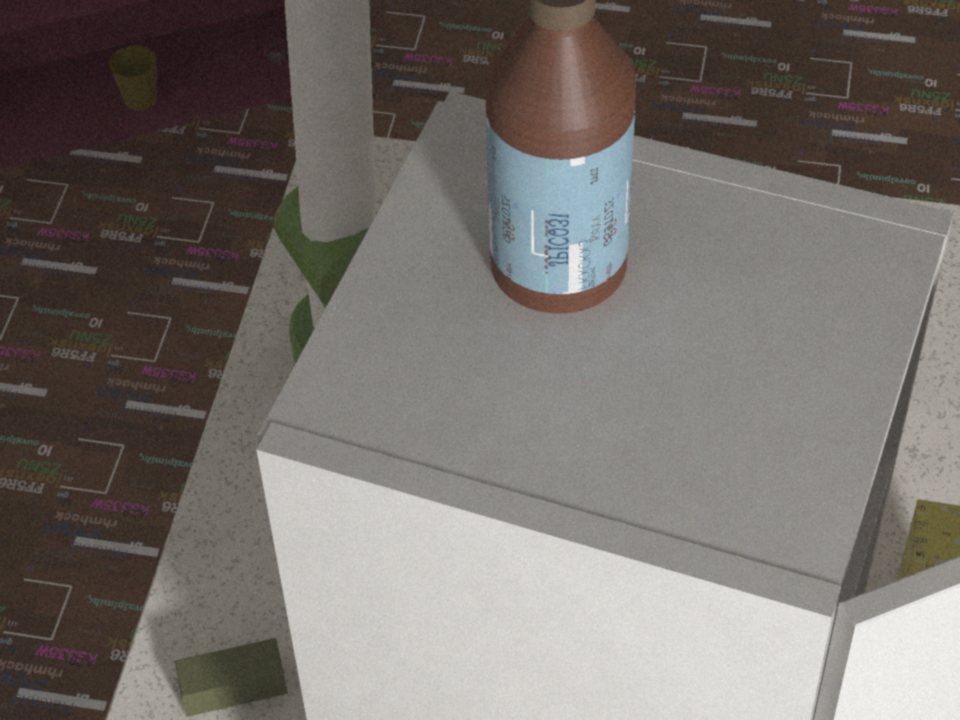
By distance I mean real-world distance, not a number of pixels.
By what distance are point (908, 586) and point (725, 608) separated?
0.266 feet

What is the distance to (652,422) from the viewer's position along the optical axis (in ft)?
3.107

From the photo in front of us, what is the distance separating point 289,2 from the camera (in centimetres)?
139.5

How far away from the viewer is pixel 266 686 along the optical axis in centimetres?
148.2

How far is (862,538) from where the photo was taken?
112.0 centimetres

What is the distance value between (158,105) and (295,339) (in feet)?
5.445

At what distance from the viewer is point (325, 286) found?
1564mm

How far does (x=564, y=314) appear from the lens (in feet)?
3.247

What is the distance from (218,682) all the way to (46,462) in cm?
140.7

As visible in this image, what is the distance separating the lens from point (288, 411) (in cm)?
95.6

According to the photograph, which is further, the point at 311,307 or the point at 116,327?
the point at 116,327

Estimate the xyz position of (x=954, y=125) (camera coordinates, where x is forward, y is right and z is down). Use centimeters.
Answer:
(318.6, 75.0, -37.1)

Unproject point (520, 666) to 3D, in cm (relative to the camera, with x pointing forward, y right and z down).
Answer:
(100.9, 2.0, 15.3)

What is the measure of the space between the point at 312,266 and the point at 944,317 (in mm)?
546

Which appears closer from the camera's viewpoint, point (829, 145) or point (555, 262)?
point (555, 262)

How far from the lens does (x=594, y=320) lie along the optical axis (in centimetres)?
98.7
